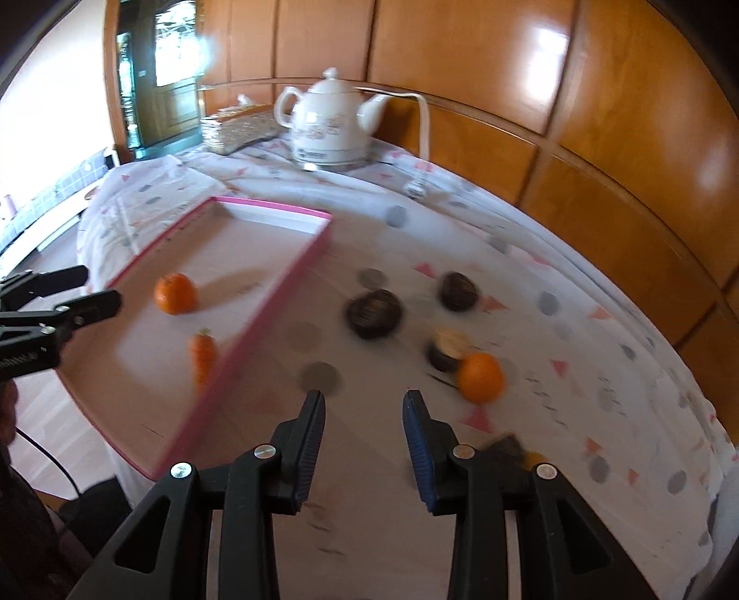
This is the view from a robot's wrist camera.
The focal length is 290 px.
pixel (603, 322) distance from lens: 0.256 metres.
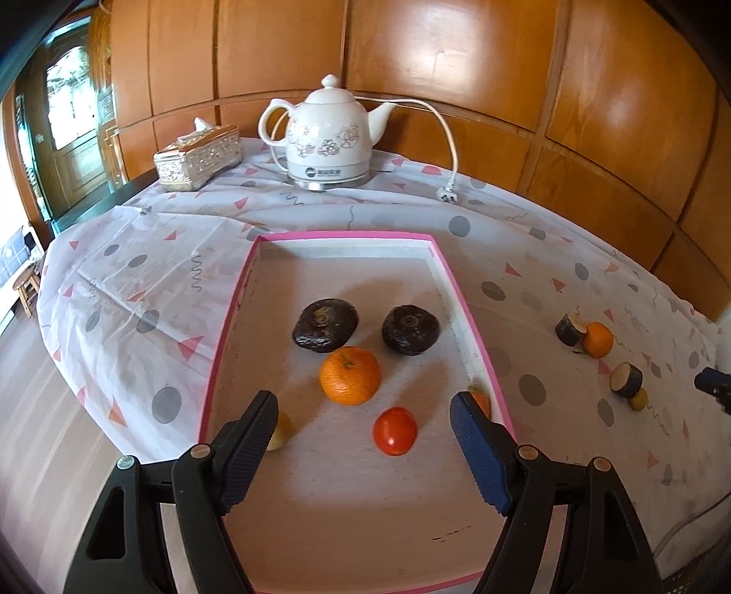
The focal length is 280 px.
pixel (262, 148) distance from lens: 0.548 metres.
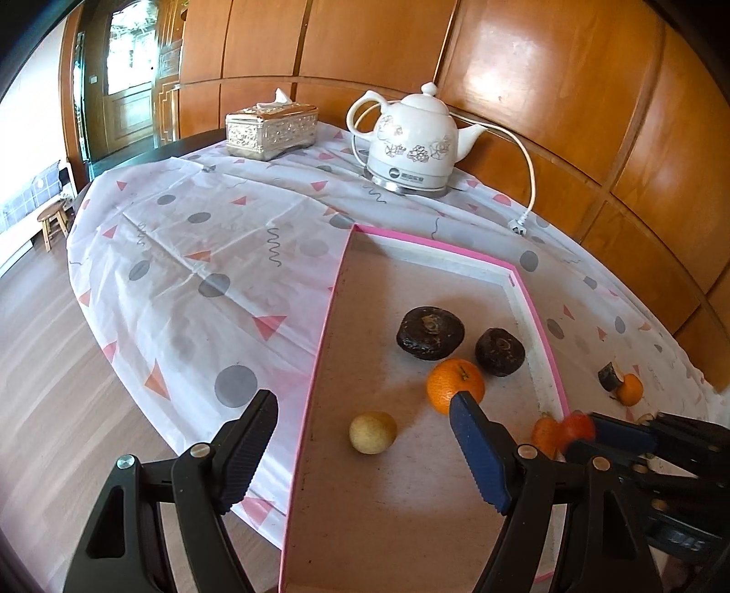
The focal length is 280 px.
pixel (157, 465) distance from lens: 0.061 metres.
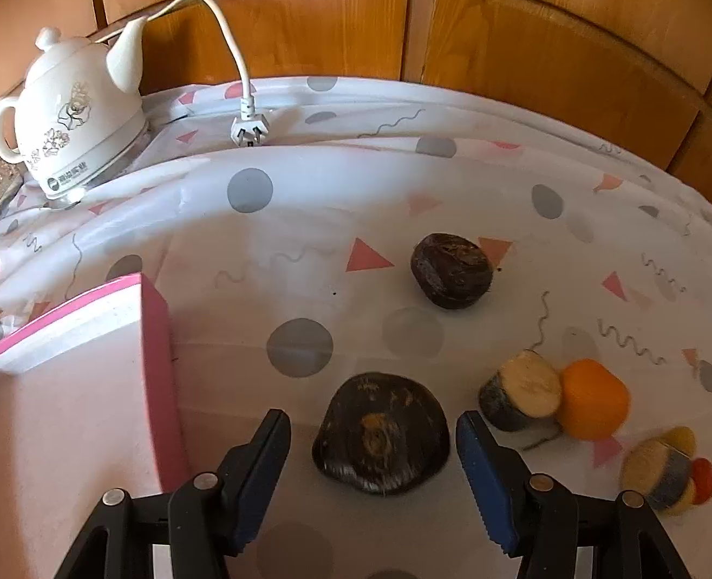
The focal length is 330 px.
pixel (414, 92) distance from lens: 0.293 metres.
